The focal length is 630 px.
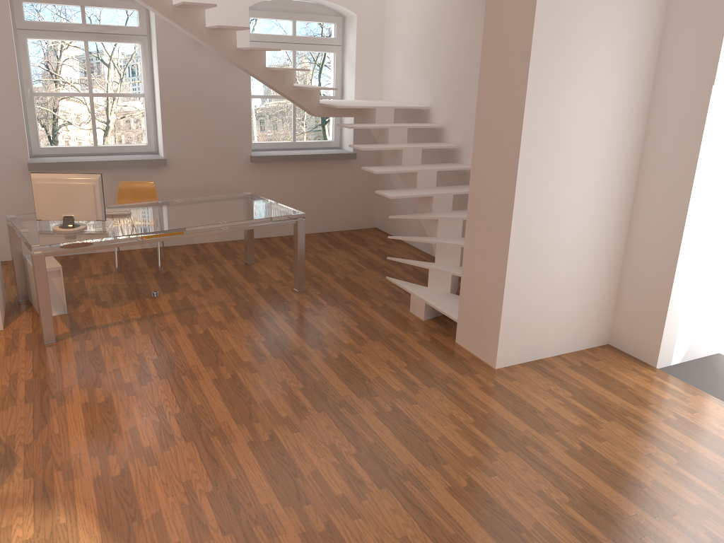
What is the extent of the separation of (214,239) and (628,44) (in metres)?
4.88

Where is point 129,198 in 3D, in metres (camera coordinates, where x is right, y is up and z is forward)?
(-2.36, 0.74, 6.36)

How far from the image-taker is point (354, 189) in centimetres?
800

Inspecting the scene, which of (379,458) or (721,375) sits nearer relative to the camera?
(379,458)

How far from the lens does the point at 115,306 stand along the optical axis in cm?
537

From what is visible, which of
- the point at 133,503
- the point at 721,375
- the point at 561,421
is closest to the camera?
the point at 133,503

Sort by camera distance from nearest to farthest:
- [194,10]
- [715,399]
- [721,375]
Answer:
[715,399] < [721,375] < [194,10]

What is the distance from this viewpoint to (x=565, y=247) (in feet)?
14.6

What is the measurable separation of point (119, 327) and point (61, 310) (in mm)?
618

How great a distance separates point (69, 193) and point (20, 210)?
1.96 metres

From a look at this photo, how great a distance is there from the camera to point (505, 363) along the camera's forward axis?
14.8 feet

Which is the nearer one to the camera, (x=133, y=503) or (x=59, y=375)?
(x=133, y=503)

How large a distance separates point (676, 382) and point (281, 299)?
10.6ft

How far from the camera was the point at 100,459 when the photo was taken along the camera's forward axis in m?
3.32

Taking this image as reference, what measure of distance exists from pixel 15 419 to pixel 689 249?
4.47m

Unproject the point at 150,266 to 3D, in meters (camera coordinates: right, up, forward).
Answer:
(-2.17, 0.05, 6.44)

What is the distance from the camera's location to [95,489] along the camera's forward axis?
10.1ft

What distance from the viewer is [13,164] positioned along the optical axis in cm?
622

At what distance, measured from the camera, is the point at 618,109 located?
4.28 metres

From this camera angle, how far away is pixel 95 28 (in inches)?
255

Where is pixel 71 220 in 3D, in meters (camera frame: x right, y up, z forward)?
(-2.26, 0.39, 4.86)

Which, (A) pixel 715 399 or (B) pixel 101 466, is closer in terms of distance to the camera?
(B) pixel 101 466

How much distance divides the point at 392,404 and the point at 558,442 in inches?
39.9
